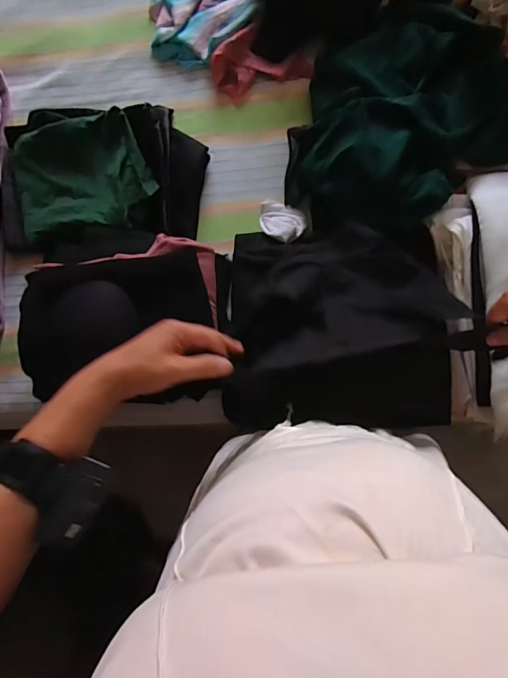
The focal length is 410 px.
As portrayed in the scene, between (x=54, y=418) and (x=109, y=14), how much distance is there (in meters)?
0.877

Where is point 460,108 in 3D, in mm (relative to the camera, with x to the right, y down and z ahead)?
(309, -344, 604)

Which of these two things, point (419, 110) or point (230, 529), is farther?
point (419, 110)

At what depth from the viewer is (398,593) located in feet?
0.719

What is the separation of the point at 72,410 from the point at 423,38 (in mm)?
694

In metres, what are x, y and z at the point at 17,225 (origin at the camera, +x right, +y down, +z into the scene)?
(-0.443, -0.214, 0.768)

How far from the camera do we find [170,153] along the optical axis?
72.9 centimetres

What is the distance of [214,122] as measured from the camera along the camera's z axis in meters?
0.762

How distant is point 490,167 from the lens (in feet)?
2.152

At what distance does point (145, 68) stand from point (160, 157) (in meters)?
0.203

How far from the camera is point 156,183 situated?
2.390 ft

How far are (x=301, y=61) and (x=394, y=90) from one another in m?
0.207

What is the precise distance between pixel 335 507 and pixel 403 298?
392 mm

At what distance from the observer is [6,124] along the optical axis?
78.2cm

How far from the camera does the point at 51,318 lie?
0.629m

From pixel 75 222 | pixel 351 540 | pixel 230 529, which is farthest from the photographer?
pixel 75 222

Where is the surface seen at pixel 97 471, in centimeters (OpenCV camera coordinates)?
(-12.9, 10.9, 34.7)

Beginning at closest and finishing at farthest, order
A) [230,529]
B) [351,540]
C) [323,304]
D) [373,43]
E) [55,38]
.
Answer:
[351,540], [230,529], [323,304], [373,43], [55,38]

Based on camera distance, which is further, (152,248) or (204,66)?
(204,66)

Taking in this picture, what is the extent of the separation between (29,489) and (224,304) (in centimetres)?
41.4

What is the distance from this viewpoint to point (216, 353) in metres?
0.420

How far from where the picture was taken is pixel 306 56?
713 millimetres
